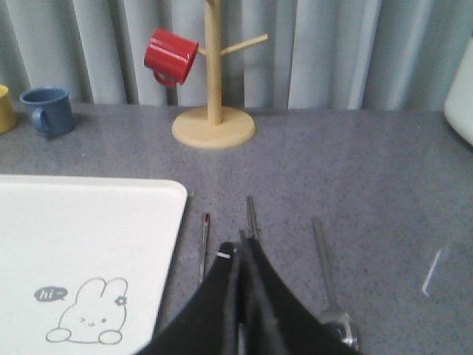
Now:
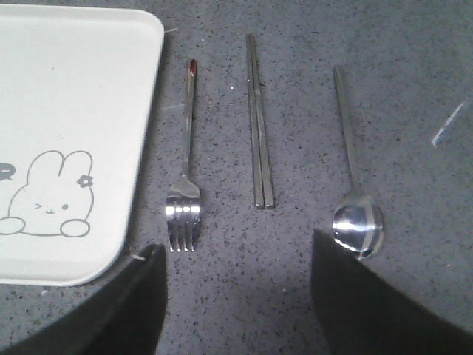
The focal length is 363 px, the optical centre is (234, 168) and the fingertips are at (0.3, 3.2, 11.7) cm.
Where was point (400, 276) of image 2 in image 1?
out of view
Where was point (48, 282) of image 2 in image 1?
out of view
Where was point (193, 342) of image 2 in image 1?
out of view
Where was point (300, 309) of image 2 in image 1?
out of view
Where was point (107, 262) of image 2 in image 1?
out of view
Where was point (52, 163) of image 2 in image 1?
[96, 287]
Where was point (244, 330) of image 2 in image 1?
out of view
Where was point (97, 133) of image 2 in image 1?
[133, 265]
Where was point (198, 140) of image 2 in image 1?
[209, 269]
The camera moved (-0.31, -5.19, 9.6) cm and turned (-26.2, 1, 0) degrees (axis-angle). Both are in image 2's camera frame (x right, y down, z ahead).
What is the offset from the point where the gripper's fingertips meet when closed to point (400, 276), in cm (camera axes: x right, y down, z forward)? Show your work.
Match in image 1: out of view, so can't triangulate
Depth ≈ 24.8 cm
Right of the camera ≈ 11.3 cm
Down from the camera ≈ 7.2 cm
From the fingertips = (right, down, depth) - fingertips = (11.3, 7.2, 24.8) - (0.3, 3.2, 11.7) = (11.0, 4.0, 13.1) cm
Is that point where the fingertips would close? no
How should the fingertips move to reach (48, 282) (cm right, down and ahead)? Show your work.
Match in image 1: out of view, so can't triangulate
Depth ≈ 23.2 cm
Right of the camera ≈ -11.7 cm
Down from the camera ≈ 7.1 cm
From the fingertips = (right, down, depth) - fingertips = (-11.7, 7.1, 23.2) - (0.3, 3.2, 11.7) = (-12.0, 3.9, 11.5) cm
Is that point where the fingertips would close? no
